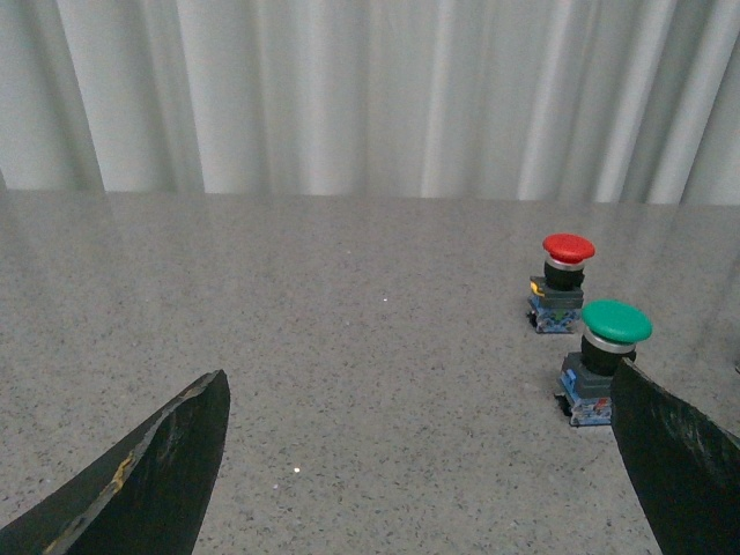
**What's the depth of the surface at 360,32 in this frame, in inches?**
23.3

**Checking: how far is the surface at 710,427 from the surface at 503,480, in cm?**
19.9

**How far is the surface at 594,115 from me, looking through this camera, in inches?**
25.0

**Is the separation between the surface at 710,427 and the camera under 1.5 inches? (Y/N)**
N

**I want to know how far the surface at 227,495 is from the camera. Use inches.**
9.7

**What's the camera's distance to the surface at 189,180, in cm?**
69.9

